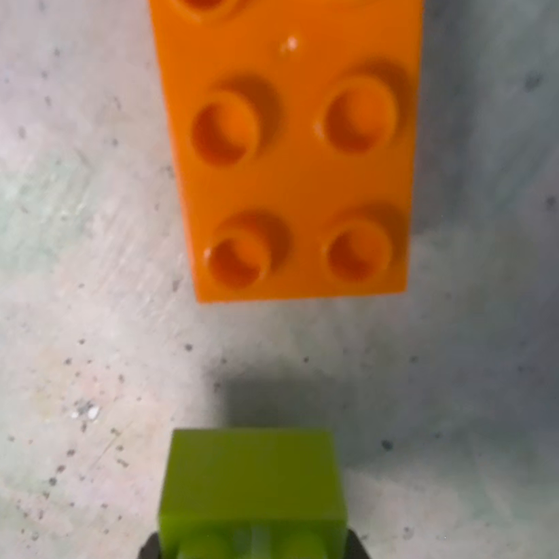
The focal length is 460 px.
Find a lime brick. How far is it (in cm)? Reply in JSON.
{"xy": [252, 488], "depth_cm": 8.0}
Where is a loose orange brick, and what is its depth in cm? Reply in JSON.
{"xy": [289, 79], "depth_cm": 5.4}
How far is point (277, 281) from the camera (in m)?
0.067
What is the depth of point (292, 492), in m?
0.079
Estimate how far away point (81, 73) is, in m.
0.078
